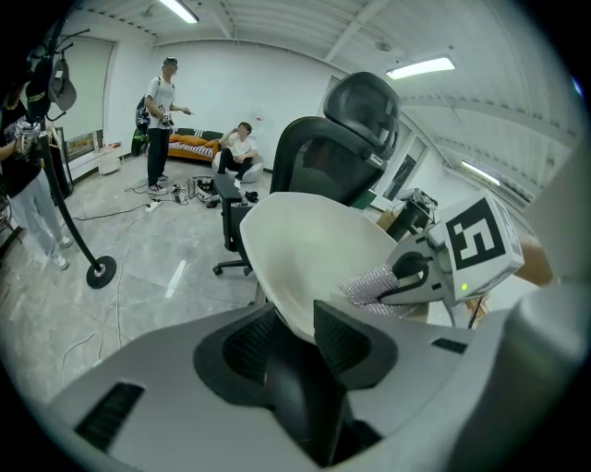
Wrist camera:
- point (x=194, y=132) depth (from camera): 217 cm.
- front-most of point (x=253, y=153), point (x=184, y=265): Point (x=184, y=265).
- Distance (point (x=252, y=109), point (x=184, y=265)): 309 cm.
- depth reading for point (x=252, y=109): 218 cm.
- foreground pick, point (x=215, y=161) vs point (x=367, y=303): Point (x=367, y=303).
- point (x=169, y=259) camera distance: 85 cm.
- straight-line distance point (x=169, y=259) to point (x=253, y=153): 199 cm.
